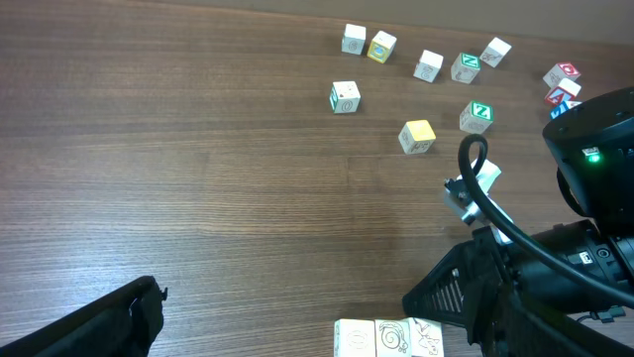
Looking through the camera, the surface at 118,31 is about 17.7 inches away.
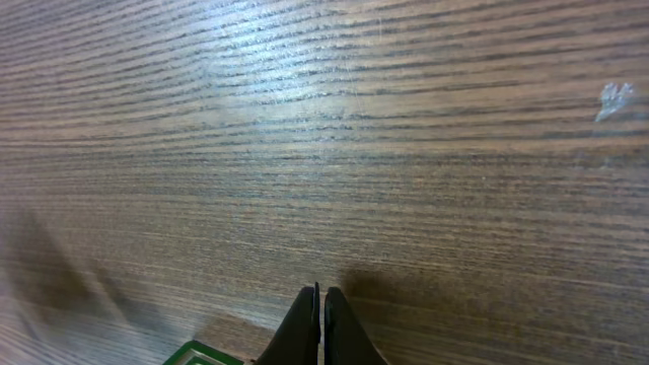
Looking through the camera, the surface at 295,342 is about 2.5 inches away.
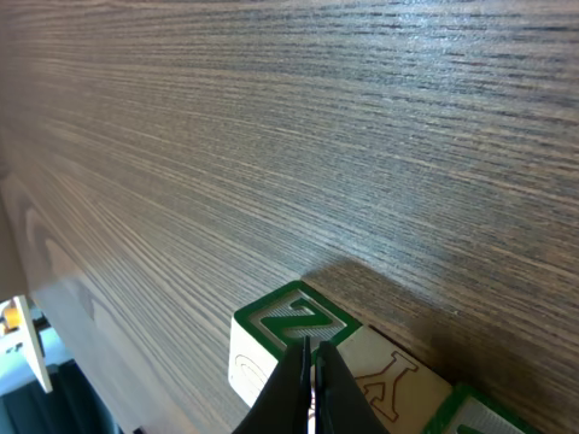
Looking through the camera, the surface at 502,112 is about 3.0 inches away.
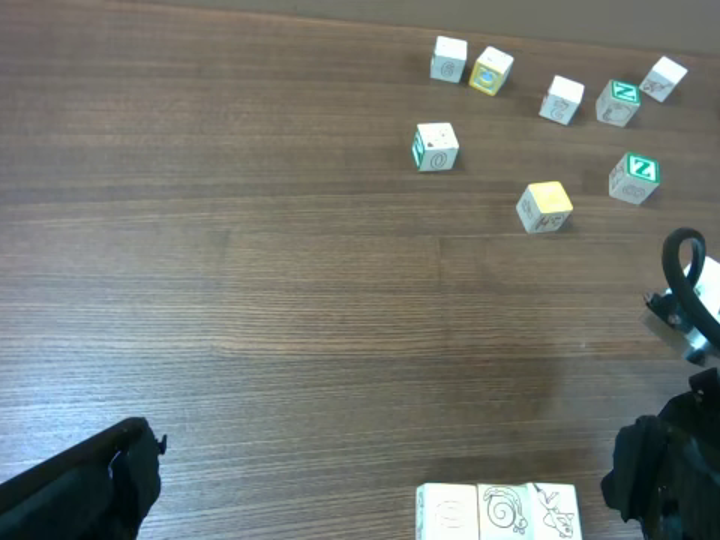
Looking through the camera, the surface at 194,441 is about 11.9 inches away.
